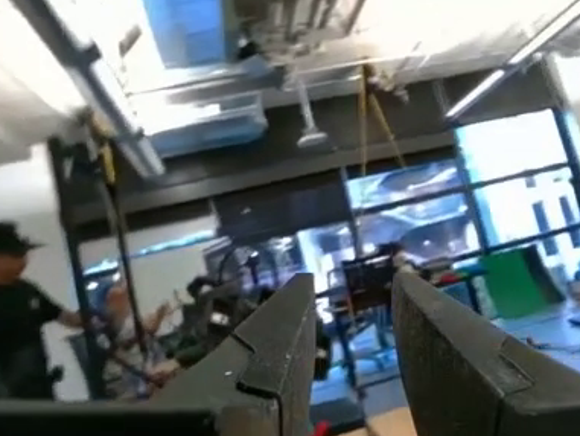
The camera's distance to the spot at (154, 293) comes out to 4.57 metres.
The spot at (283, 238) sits 4.79 metres from the camera.
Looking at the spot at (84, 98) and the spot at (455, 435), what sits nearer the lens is the spot at (455, 435).
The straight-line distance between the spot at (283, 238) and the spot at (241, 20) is 2.03 metres.
